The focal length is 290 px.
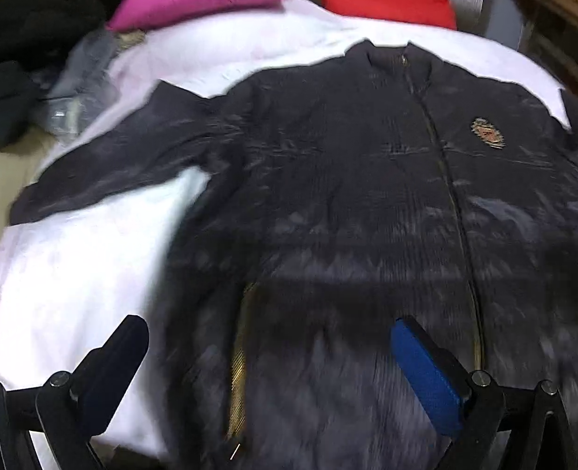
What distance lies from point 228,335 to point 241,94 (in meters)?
0.282

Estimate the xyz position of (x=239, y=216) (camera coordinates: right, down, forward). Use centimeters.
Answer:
(-3.9, -1.5, 22.6)

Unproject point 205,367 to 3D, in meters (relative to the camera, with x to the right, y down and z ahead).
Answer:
(-0.054, 0.089, 0.170)

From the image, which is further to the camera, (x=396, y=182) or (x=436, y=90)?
(x=436, y=90)

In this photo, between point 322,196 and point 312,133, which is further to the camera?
point 312,133

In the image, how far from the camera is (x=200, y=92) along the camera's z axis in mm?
401

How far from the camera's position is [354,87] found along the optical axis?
0.312m

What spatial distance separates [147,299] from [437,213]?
0.815 feet

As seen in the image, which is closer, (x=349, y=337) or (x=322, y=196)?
(x=349, y=337)

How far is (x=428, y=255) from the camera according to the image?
0.189 metres

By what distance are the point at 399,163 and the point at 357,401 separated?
0.647 ft

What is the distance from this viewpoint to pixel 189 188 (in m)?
0.279

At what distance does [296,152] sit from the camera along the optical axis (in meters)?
0.261

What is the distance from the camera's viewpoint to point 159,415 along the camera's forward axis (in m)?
0.160

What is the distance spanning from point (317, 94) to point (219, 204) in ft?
0.617

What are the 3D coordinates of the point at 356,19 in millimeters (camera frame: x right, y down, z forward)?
(164, -488, 501)

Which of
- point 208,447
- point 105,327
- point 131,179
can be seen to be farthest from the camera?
point 131,179

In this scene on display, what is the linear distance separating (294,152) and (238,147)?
0.054 metres

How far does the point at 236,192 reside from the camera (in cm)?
24.0

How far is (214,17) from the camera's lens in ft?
1.438

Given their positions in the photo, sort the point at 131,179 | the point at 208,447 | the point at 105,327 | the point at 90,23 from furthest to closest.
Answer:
the point at 90,23 > the point at 131,179 > the point at 105,327 > the point at 208,447

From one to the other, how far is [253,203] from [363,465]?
0.211m

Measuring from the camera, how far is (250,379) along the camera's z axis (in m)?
0.162
